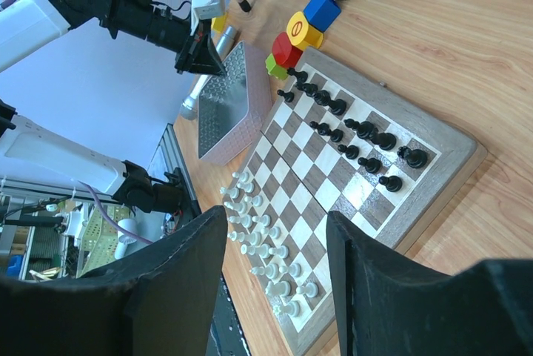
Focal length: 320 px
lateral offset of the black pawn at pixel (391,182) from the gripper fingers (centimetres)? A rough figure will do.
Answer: Right 10 centimetres.
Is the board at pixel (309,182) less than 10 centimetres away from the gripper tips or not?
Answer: No.
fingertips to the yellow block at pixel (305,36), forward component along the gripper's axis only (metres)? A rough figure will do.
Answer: Around 0.36 metres.
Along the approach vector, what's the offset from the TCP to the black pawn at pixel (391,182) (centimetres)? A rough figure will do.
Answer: Around 10 centimetres.
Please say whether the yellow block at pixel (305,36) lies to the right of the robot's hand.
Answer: Yes.
